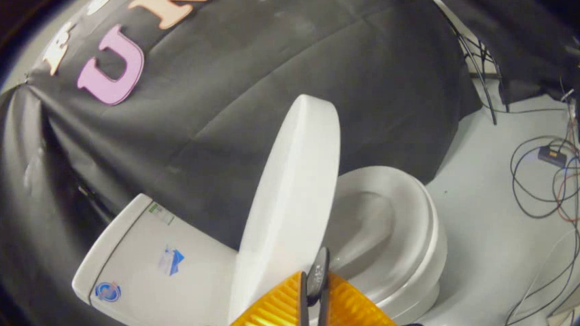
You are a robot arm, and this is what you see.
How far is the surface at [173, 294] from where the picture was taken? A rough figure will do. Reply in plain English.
About 0.30 meters.

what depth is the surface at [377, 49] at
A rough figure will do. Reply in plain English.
0.53 meters or so.

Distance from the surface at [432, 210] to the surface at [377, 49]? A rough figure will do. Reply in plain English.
roughly 0.54 meters

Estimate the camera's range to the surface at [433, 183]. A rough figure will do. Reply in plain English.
That's 0.65 meters.

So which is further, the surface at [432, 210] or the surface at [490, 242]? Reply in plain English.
I'd go with the surface at [490, 242].

